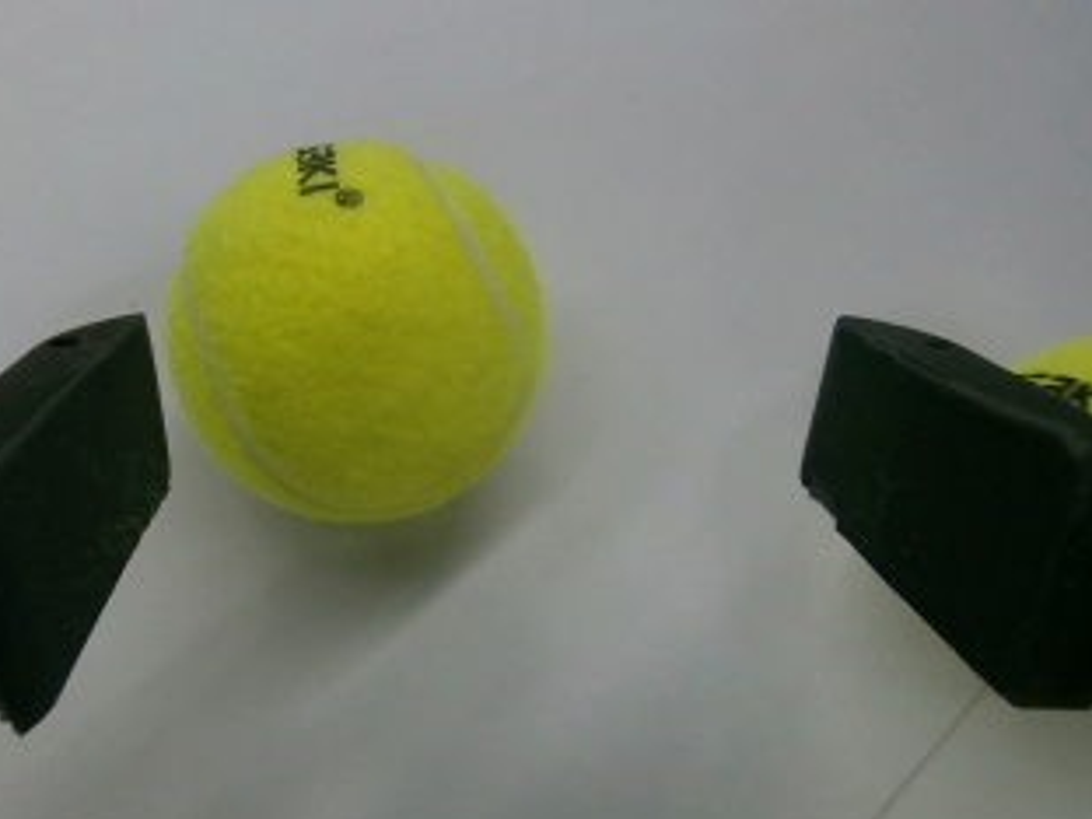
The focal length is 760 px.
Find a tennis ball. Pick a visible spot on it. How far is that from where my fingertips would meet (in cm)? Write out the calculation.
Where the fingertips would meet: pixel (471, 387), depth ≈ 10.8 cm
Tennis ball: pixel (358, 330), depth ≈ 10.5 cm
Ahead = object depth - fingertip depth = 10.5 - 10.8 = -0.3 cm
Right of the fingertips ≈ -1.6 cm
Down from the fingertips ≈ -0.8 cm
Distance = sqrt(ahead^2 + right^2 + down^2) = sqrt((-0.3)^2 + (-1.6)^2 + (-0.8)^2) = 1.8 cm
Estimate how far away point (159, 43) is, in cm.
21.6
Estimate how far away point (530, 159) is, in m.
0.208
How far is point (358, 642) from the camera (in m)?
0.146
